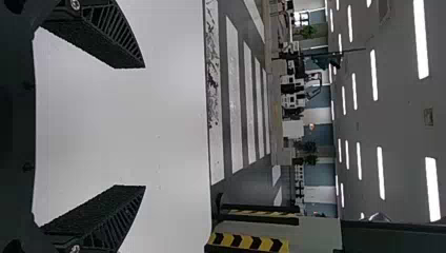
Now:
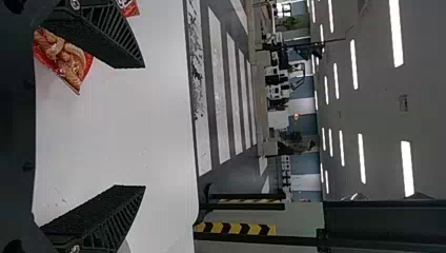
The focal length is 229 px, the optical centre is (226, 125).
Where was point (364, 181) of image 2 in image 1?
[383, 197]
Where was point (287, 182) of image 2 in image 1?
[300, 194]
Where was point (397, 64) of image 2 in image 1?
[421, 76]
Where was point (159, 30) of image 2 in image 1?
[178, 42]
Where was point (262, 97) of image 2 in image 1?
[277, 106]
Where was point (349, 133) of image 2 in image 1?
[368, 146]
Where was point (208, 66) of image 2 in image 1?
[224, 75]
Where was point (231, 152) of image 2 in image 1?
[245, 161]
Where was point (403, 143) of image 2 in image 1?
[427, 160]
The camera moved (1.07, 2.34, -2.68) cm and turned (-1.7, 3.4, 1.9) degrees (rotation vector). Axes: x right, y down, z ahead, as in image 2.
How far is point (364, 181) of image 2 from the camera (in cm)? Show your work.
In image 1: (383, 197)
Lens distortion: small
Without the rotation = (383, 197) rotated by (1.7, -3.4, -1.9) degrees = (365, 182)
Shift in x = 365 − 364 = 1 px, too small to triangulate
Depth by eye ≈ 568.2 cm
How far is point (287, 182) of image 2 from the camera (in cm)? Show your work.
In image 1: (300, 194)
Lens distortion: small
Without the rotation = (300, 194) rotated by (1.7, -3.4, -1.9) degrees = (287, 183)
Shift in y = 183 − 182 = 1 px, too small to triangulate
Depth by eye ≈ 1390.1 cm
